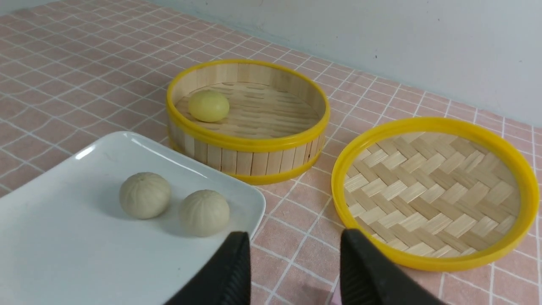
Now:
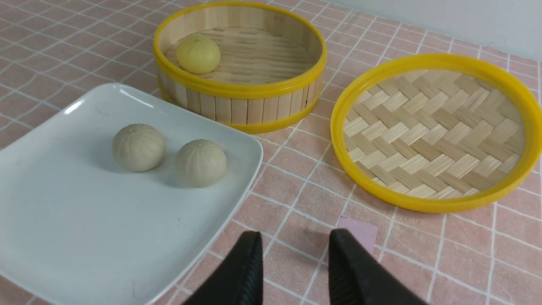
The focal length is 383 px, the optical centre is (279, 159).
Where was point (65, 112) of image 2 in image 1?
[76, 157]
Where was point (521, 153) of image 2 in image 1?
[516, 215]
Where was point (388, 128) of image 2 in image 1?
[387, 185]
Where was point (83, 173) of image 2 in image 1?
[88, 218]
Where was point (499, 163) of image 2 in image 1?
[495, 224]
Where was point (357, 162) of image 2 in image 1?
[357, 218]
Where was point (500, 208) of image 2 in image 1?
[498, 270]
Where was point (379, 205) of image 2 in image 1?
hidden
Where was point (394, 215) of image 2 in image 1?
hidden
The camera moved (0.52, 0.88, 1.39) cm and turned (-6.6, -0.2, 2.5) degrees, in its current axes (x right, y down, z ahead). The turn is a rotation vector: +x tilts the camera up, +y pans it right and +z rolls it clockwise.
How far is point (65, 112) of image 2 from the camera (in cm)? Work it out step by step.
Same point in image 1: (76, 157)
Lens distortion: small
Without the rotation = (76, 157) rotated by (6.6, 0.2, -2.5) degrees = (76, 122)
Disparity in x = 76 - 65 = 11 px
Pixels from centre = 76 - 279 = -203 px
Depth = (focal length × move right - pixels from centre × move ahead) / disparity = (383 × 0.52 - (-203) × 1.39) / 11 = (199.16 - (-282.17)) / 11 = 481.33 / 11 = 43.8 cm
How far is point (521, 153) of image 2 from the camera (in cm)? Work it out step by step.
Same point in image 1: (516, 215)
Lens distortion: small
Without the rotation = (516, 215) rotated by (6.6, 0.2, -2.5) degrees = (517, 160)
Disparity in y = 160 - 153 = 7 px, too small to triangulate
Depth ≈ 39.3 cm
